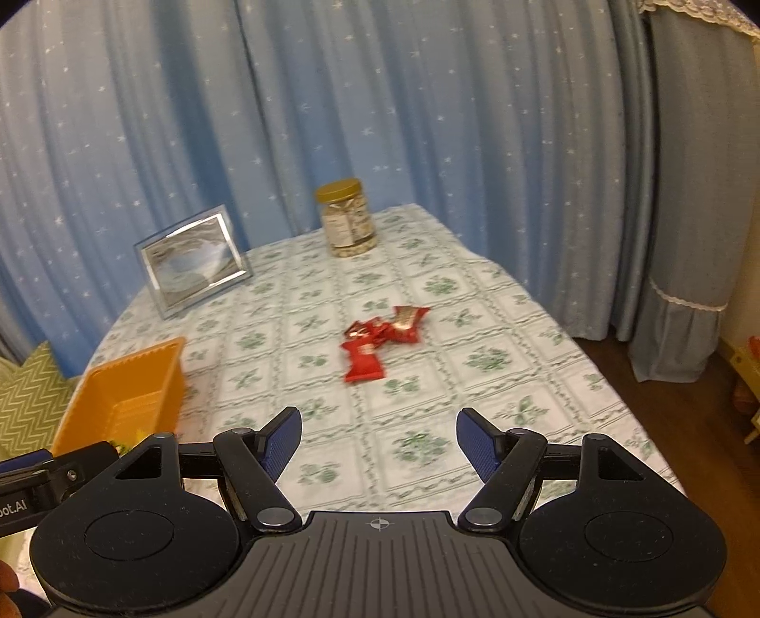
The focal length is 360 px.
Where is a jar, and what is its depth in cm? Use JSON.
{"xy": [346, 222], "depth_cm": 66.2}
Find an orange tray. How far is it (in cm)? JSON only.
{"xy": [130, 398], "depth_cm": 46.7}
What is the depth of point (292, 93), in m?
0.739
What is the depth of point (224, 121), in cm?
69.2
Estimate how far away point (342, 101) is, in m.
0.765
